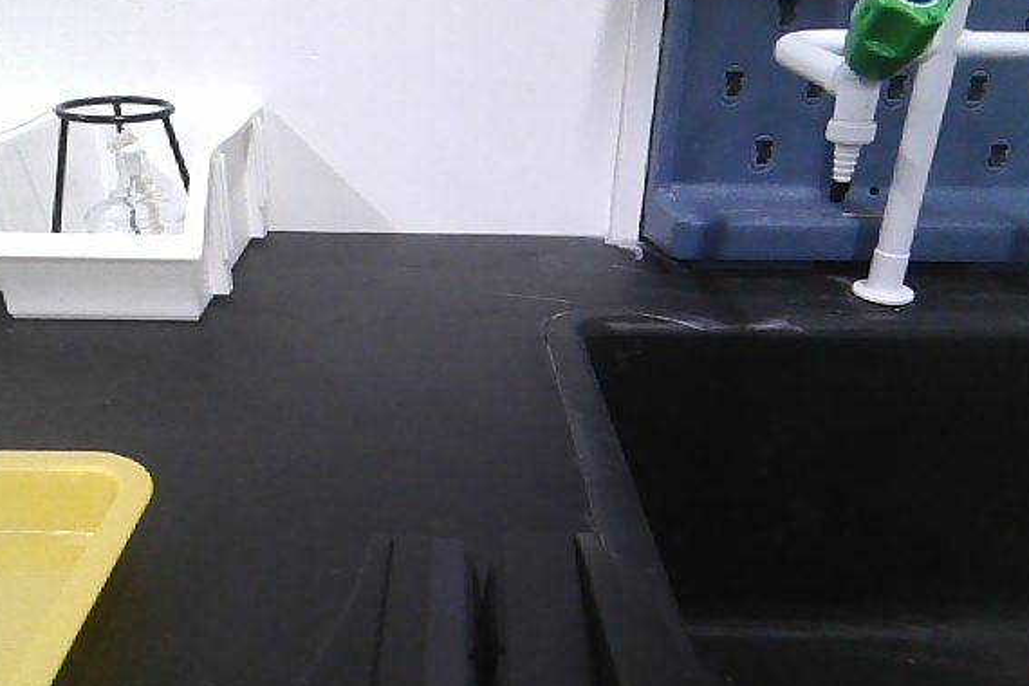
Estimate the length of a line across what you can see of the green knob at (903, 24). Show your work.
Actual size ≈ 3.9 cm
Edge pixels: (859, 0), (932, 40)
Apparent size = √((932 − 859)² + (40 − 0)²) = 83 px
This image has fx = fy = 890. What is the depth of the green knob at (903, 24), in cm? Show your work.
Distance from the camera = focal length × actual size ÷ apparent size = 890 × 3.9 ÷ 83 = 41.8 cm
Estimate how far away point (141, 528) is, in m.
0.41
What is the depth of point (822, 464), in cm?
67.7
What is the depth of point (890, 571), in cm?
71.9
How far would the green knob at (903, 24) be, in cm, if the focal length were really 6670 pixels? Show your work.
Distance from the camera = focal length × actual size ÷ apparent size = 6670 × 3.9 ÷ 83 = 313.4 cm
